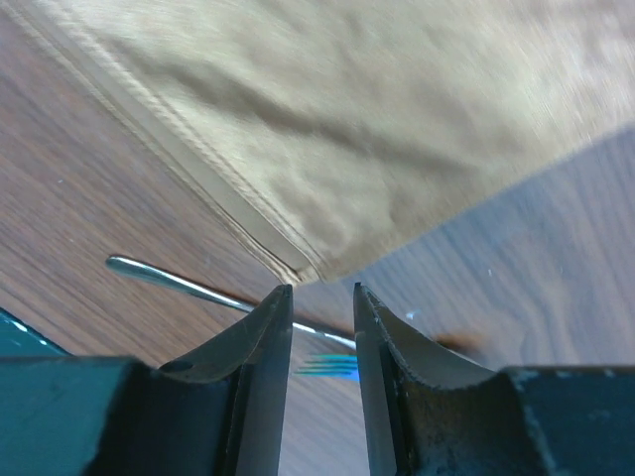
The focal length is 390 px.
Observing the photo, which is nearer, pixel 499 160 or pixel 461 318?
pixel 499 160

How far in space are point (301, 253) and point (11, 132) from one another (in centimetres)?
12.7

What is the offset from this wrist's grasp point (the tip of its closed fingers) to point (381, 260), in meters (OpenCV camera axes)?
(0.026, -0.011, 0.024)

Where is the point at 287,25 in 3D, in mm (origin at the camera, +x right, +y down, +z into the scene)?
(-12, -69, 121)

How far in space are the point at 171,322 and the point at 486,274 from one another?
166 millimetres

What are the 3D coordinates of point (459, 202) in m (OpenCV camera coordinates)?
(0.052, -0.016, 0.152)

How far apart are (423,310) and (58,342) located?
222 millimetres

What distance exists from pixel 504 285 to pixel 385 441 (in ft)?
0.407

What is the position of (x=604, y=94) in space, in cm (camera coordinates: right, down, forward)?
(8.9, -4.8, 12.3)

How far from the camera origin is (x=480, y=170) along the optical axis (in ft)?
0.468

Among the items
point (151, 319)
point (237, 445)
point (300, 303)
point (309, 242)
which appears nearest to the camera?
point (237, 445)

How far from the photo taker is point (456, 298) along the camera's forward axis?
18.2 cm

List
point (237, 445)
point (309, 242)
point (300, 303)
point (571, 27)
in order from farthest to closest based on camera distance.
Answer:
1. point (300, 303)
2. point (309, 242)
3. point (571, 27)
4. point (237, 445)

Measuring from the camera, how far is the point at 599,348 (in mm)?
191

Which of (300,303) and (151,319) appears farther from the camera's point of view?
(151,319)

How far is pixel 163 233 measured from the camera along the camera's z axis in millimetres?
178

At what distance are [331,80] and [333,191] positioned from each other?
0.042m

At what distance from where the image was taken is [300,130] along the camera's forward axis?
0.465 feet

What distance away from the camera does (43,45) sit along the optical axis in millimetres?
133

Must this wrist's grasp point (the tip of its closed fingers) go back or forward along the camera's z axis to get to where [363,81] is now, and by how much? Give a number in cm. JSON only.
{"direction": "back", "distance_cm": 2.0}

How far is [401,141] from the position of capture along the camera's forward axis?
14.0cm

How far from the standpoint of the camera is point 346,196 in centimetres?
15.6

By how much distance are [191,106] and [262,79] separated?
0.029 m

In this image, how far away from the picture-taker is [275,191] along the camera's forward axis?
15.8 centimetres

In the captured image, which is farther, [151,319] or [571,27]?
[151,319]

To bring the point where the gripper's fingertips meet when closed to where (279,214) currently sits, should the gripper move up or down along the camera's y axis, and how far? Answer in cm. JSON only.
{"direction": "up", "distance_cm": 3.0}

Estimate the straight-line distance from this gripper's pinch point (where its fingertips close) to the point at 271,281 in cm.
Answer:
4.6
